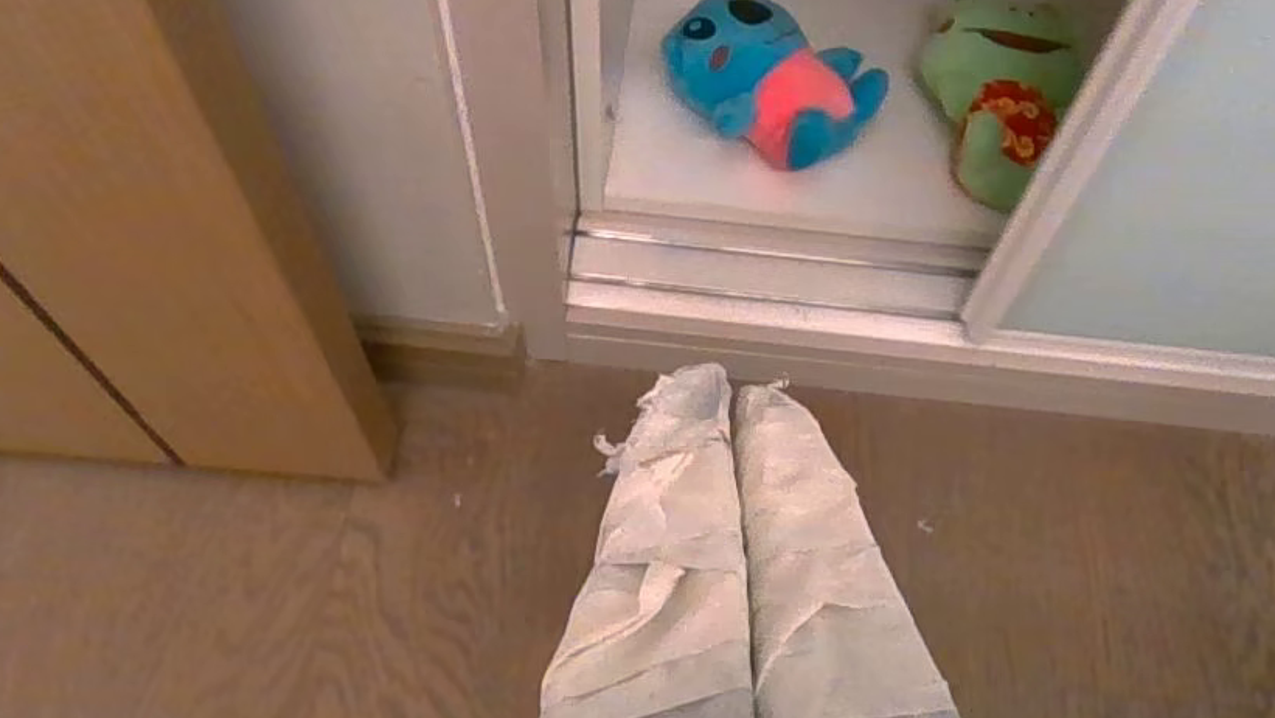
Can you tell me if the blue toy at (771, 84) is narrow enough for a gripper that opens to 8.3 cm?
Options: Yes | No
No

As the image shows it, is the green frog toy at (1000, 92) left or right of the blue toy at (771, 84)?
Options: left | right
right

